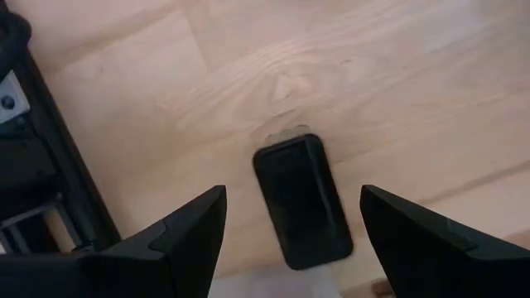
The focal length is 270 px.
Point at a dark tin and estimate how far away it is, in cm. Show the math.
Pixel: (300, 201)
Edges: (268, 209), (336, 188)
Apparent size = √((336 − 268)² + (209 − 188)²) = 71 px
Real size ≈ 3.0 cm
Depth = focal length × real size / apparent size = 270 × 3.0 / 71 = 11.4 cm
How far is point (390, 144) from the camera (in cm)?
18.6
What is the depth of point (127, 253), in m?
0.056
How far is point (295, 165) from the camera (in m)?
0.111
